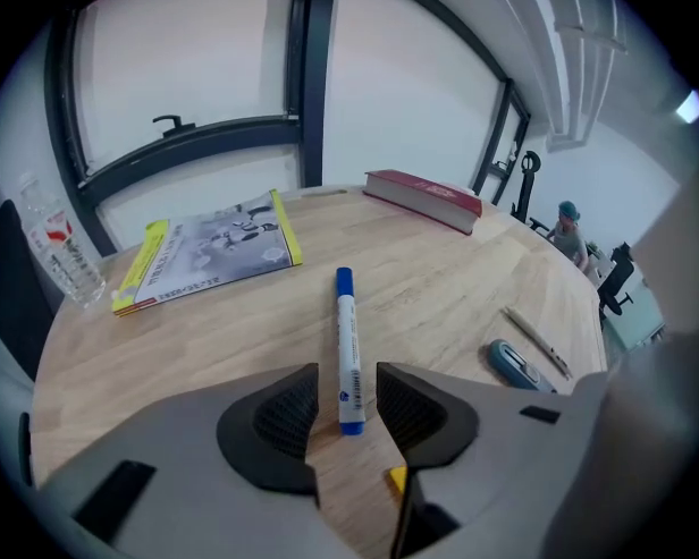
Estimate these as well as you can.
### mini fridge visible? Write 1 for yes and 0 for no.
0

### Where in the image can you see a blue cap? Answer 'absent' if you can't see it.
column 345, row 282

